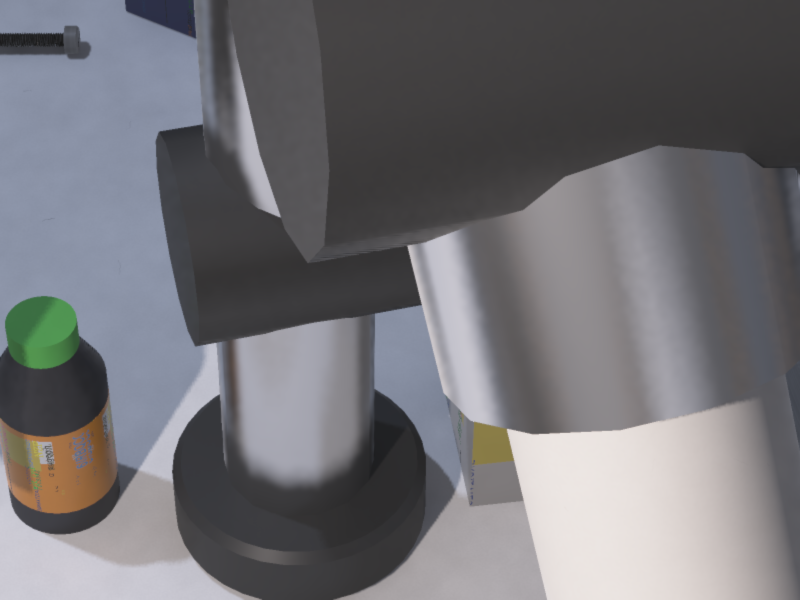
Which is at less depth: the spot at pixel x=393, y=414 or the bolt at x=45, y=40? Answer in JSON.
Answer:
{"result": "spot at pixel x=393, y=414"}
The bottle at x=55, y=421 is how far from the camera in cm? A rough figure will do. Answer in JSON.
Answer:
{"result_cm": 98}
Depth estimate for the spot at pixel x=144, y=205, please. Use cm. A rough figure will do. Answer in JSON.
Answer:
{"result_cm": 119}
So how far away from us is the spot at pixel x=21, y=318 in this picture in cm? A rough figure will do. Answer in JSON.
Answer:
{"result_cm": 98}
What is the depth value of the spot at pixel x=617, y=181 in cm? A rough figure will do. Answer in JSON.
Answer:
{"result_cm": 35}
